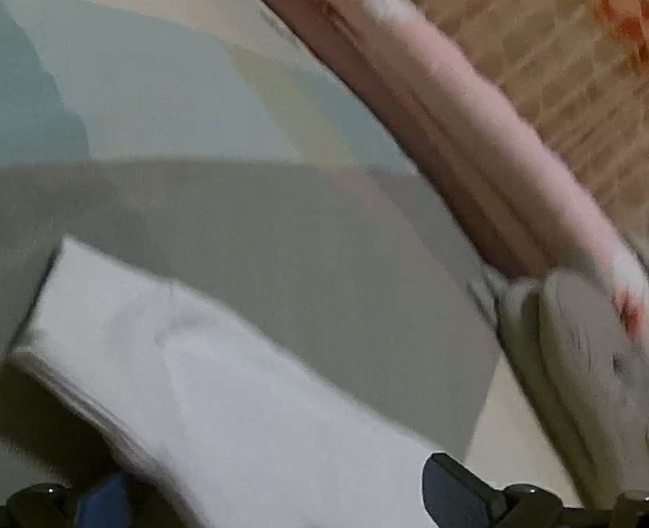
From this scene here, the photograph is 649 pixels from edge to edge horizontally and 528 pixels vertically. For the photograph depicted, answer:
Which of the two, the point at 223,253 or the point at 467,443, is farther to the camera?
the point at 467,443

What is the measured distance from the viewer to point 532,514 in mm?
89

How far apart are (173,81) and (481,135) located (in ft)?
1.732

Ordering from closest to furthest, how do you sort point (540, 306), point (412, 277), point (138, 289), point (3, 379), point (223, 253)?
1. point (3, 379)
2. point (138, 289)
3. point (223, 253)
4. point (412, 277)
5. point (540, 306)

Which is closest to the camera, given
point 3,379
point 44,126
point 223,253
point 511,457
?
point 3,379

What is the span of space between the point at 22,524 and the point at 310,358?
178 mm

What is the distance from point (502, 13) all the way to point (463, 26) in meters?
0.203

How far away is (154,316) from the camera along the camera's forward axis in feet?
0.565

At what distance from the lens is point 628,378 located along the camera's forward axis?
1.928 feet

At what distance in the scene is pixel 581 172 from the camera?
2.181 meters

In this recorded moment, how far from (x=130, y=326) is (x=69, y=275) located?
2.7 cm

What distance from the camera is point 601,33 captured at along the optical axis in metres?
2.029

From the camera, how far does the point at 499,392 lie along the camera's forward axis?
17.07 inches

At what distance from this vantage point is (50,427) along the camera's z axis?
127 millimetres

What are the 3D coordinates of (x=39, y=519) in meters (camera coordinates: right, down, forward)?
(-0.052, 0.045, 0.077)

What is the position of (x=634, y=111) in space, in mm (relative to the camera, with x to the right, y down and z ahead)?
(1409, -733, 2046)

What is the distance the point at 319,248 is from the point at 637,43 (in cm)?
242.0

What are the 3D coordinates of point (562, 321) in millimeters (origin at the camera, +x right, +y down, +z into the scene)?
(243, 51, 498)

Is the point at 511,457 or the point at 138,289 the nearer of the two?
the point at 138,289

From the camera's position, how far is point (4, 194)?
16.9 centimetres

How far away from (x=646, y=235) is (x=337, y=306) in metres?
2.344

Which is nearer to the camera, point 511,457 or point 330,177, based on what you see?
point 511,457

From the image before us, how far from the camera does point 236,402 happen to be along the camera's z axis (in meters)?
0.175
